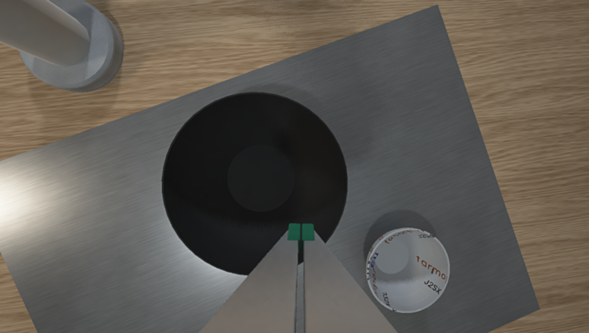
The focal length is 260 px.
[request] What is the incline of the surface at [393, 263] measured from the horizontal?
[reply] roughly 0°
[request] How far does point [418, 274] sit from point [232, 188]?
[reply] roughly 230mm
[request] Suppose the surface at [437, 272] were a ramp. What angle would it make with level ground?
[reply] roughly 68°
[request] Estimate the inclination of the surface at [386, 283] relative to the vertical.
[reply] roughly 36°
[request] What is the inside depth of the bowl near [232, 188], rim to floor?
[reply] roughly 71mm
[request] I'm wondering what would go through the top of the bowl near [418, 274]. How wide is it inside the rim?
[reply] roughly 84mm
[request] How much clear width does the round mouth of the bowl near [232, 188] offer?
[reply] roughly 152mm
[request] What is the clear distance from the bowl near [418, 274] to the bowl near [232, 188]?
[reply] roughly 60mm
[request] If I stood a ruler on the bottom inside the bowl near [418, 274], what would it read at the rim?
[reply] roughly 39mm
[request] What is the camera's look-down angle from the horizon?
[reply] roughly 85°
